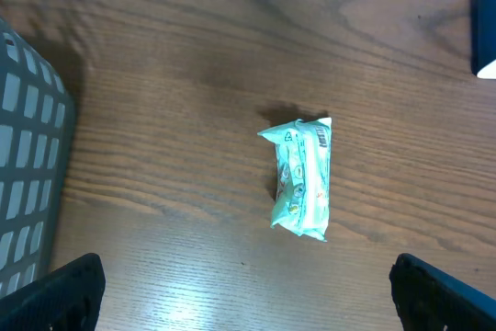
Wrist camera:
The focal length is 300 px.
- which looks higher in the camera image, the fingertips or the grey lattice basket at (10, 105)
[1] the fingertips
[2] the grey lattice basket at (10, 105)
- [2] the grey lattice basket at (10, 105)
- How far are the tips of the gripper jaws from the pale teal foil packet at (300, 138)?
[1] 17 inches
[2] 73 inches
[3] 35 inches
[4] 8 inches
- [4] 8 inches
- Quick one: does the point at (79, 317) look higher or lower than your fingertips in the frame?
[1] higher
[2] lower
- [2] lower
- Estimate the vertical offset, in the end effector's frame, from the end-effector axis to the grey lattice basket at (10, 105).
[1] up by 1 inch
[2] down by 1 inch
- [1] up by 1 inch
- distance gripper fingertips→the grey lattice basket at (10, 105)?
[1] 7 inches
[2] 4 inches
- [1] 7 inches
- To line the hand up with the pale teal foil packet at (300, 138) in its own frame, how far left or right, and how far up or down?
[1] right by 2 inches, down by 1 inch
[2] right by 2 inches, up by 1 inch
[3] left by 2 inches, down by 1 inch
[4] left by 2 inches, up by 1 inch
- [1] right by 2 inches, down by 1 inch
